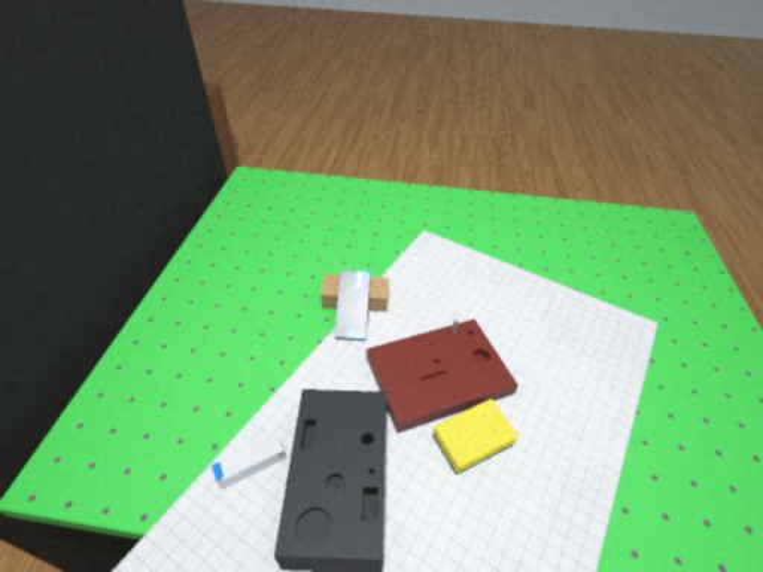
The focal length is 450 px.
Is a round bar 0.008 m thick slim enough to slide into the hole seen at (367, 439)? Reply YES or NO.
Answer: YES
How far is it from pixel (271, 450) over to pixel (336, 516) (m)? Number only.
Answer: 0.117
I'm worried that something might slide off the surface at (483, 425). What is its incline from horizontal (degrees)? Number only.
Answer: 0
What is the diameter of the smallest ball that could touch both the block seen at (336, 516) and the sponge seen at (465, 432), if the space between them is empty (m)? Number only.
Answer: 0.060
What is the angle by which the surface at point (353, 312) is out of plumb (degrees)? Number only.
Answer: 61
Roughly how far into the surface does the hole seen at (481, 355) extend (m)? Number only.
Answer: 0.014
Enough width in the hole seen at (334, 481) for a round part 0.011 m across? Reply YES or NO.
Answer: YES
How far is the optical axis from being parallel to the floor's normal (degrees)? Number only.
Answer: 44
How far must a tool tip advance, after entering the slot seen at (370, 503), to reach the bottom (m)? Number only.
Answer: 0.021
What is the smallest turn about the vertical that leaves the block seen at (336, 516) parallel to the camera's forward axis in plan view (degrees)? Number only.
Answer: 0
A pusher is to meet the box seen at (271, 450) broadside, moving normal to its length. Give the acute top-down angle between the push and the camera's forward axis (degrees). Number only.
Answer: 29
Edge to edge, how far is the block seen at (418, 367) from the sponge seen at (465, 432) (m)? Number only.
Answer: 0.007
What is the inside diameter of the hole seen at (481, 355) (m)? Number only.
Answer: 0.024
